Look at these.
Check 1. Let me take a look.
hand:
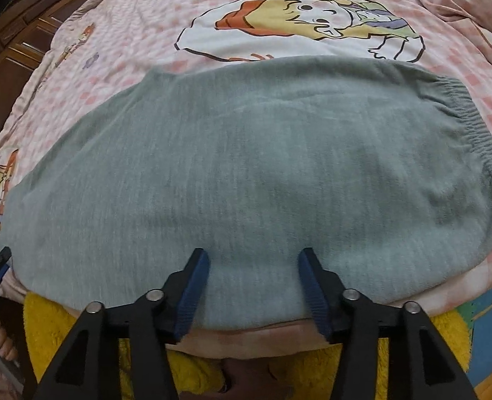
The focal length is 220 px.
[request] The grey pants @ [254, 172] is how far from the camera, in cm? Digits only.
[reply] 11.4
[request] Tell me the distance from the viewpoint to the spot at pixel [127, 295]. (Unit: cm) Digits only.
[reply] 11.6
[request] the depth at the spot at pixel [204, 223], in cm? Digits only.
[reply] 11.5
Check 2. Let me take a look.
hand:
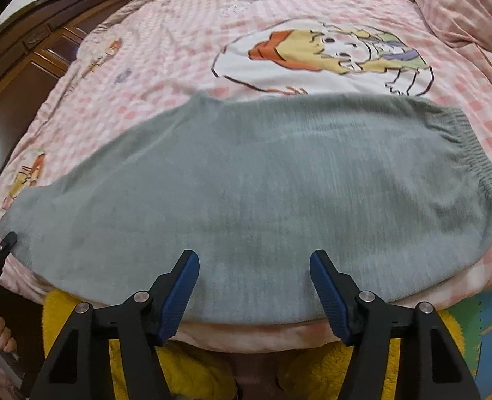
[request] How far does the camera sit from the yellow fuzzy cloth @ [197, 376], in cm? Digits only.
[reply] 30.4
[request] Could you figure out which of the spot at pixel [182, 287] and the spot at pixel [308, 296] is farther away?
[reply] spot at pixel [308, 296]
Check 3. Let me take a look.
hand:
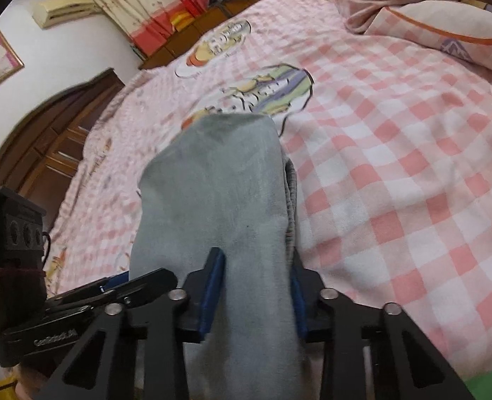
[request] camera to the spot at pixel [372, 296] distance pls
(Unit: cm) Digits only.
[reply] 7.9
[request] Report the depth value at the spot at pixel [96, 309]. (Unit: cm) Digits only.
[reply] 8.9
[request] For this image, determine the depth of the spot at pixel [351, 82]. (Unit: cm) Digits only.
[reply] 18.0
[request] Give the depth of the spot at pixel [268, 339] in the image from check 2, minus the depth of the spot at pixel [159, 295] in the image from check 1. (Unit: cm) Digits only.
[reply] 5.7
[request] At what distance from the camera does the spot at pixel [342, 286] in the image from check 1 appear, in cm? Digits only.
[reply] 7.9
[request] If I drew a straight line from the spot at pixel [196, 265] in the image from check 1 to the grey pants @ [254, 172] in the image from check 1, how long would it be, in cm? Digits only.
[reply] 5.6
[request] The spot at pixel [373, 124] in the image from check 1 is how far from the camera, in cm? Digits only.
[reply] 10.5
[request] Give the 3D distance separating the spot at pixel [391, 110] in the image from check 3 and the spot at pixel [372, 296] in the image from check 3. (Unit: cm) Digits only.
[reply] 13.3
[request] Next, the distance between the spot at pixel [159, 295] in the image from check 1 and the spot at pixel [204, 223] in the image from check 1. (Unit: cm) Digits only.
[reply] 4.8
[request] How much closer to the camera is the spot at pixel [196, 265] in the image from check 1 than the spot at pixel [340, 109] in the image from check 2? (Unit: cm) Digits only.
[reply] 6.1
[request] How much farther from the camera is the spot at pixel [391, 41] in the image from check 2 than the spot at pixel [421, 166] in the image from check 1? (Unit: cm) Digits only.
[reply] 13.5
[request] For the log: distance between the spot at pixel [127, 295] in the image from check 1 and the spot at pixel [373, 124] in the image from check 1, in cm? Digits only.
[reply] 18.5
